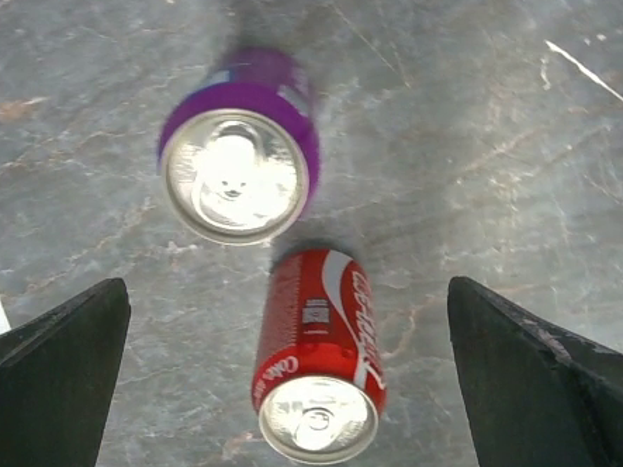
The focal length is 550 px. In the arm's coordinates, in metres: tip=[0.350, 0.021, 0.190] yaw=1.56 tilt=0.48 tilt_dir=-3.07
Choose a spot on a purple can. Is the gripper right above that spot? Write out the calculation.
Purple can: pixel (239, 152)
Going straight down, the gripper lands at: (294, 200)
Offset right in the picture ≈ -0.019 m
Offset up in the picture ≈ 0.021 m
Picture right, in the arm's axes = (cos(yaw), sin(yaw)) = (cos(1.56), sin(1.56)) = (0.011, 1.000)
Picture up, in the arm's axes = (-sin(yaw), cos(yaw)) = (-1.000, 0.011)
Move = offset right × picture right + offset up × picture up = -0.019 × (0.011, 1.000) + 0.021 × (-1.000, 0.011) = (-0.021, -0.019) m
New position = tip + move = (0.350, 0.021) + (-0.021, -0.019) = (0.329, 0.002) m
Distance to move = √((-0.021)² + (-0.019)²) = 0.028 m
Lined up (within 0.02 m)? 0.028 ≥ 0.02, so no
